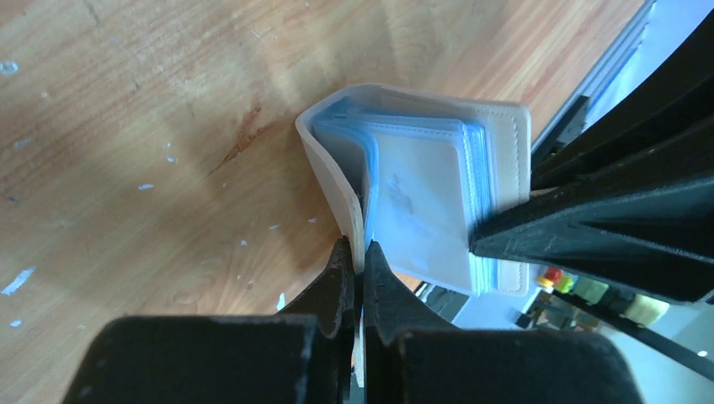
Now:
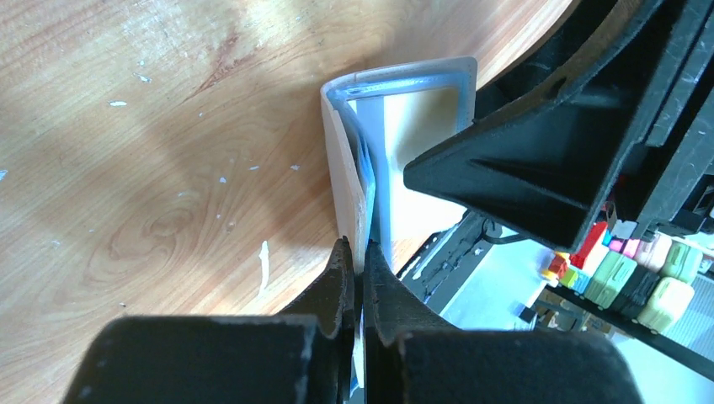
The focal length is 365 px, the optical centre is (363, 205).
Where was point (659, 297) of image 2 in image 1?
hidden
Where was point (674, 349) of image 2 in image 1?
[659, 342]
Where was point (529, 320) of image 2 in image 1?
[526, 323]
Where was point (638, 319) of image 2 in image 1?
[626, 314]
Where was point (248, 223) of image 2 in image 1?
[267, 279]
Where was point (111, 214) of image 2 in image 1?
[136, 291]
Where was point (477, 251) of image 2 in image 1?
hidden
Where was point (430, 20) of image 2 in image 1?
[443, 64]
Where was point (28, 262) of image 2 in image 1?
[54, 349]
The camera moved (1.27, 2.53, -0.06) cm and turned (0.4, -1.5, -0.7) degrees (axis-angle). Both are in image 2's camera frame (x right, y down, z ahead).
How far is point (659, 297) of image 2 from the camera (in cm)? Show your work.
Same point in image 1: hidden, so can't triangulate
Estimated depth ≈ 336.3 cm
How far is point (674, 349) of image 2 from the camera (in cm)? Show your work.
Same point in image 1: (659, 342)
Lens distortion: small
Corrected for the turn = (659, 342) rotated by (-0.4, 1.5, 0.7) degrees = (674, 352)
Disparity in y = 352 - 349 = 3 px, too small to triangulate
Estimated depth ≈ 346.5 cm
